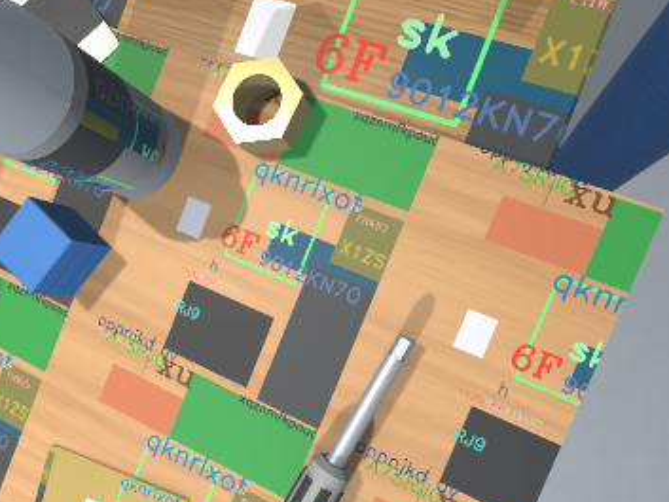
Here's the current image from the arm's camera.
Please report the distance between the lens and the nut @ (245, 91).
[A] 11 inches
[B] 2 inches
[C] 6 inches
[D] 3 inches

A

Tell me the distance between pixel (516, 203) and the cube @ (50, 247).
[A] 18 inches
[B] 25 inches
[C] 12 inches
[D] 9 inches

D

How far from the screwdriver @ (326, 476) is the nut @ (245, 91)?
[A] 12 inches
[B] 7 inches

B

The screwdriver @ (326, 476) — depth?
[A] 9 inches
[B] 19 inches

A

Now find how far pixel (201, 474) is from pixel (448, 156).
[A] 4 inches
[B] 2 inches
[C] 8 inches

C

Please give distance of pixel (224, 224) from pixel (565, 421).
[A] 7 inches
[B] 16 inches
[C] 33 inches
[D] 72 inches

A

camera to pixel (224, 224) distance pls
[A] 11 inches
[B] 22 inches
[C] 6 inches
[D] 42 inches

A

